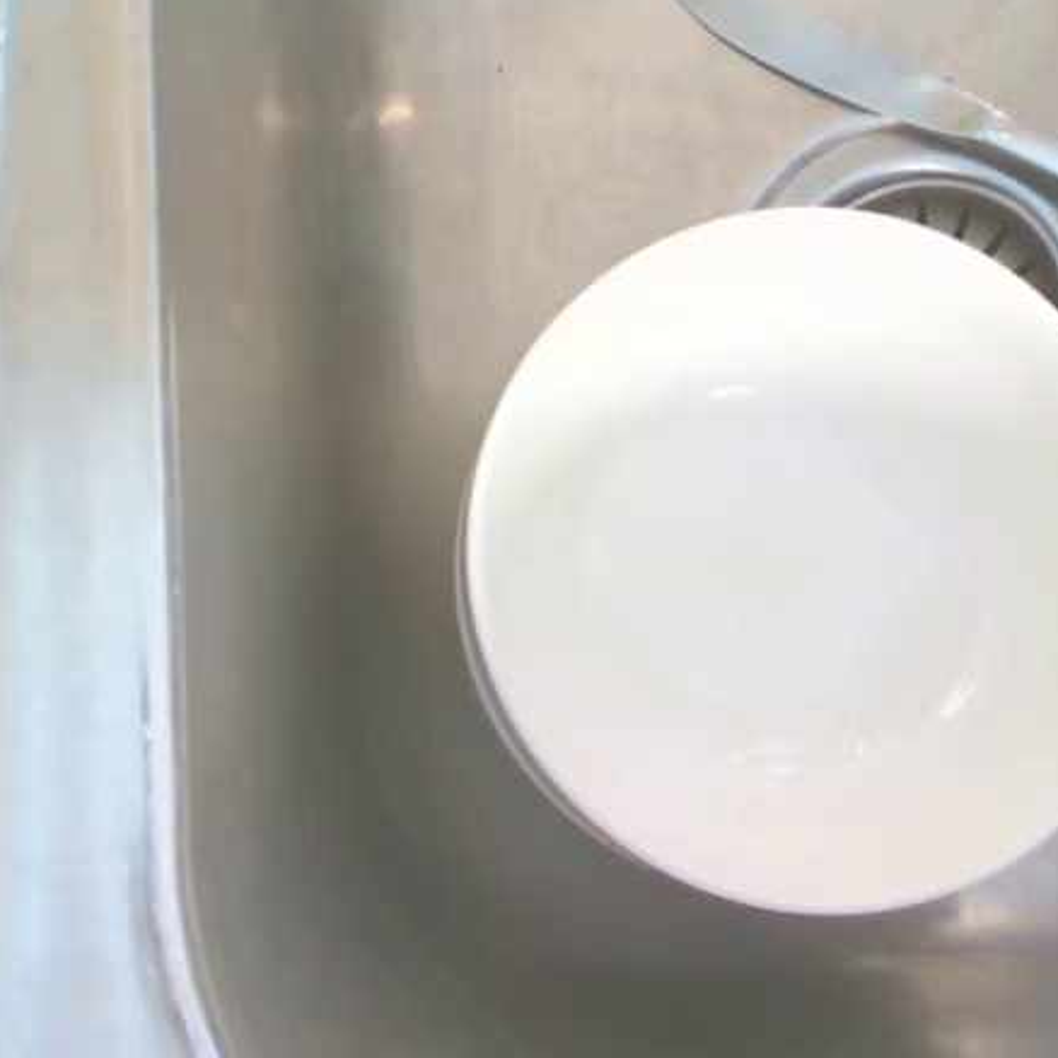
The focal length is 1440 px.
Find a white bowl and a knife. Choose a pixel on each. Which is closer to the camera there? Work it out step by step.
White bowl: at (810, 554), depth ≈ 33.9 cm
Knife: at (928, 102), depth ≈ 41.7 cm
Depths: 33.9 < 41.7
Closer to the camera: white bowl
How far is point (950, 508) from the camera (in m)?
0.336
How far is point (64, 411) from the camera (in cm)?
22.9
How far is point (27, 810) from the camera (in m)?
0.224
